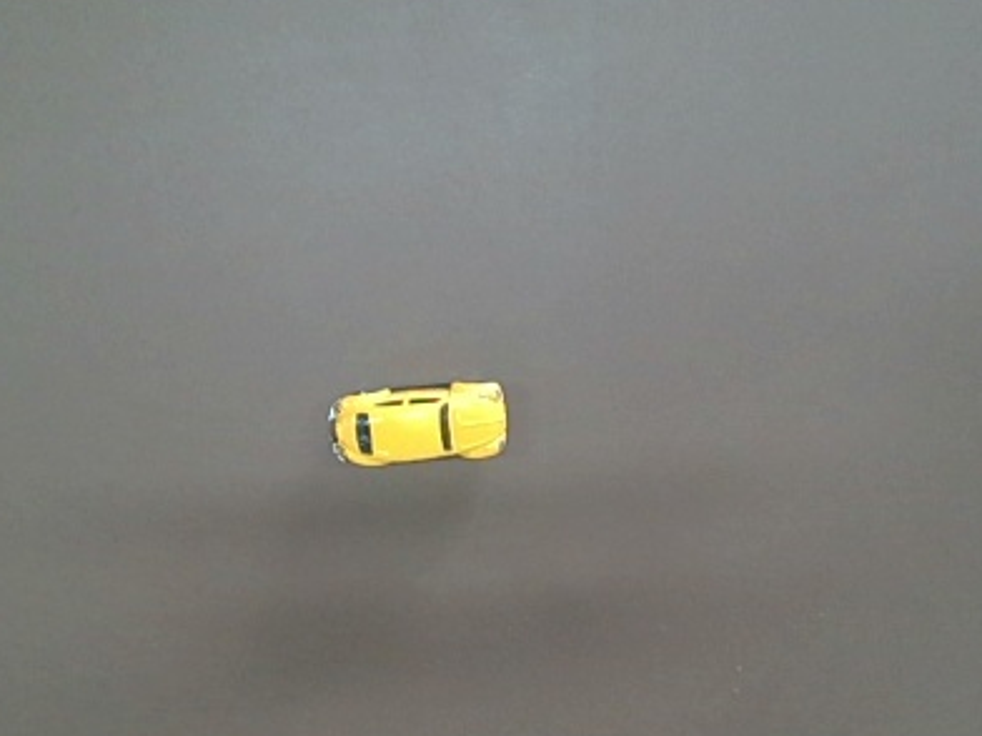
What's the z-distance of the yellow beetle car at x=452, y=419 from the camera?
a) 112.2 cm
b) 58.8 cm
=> b
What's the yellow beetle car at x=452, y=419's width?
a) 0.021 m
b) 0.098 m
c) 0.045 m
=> c
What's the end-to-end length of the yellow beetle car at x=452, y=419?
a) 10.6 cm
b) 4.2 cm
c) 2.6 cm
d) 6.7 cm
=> a
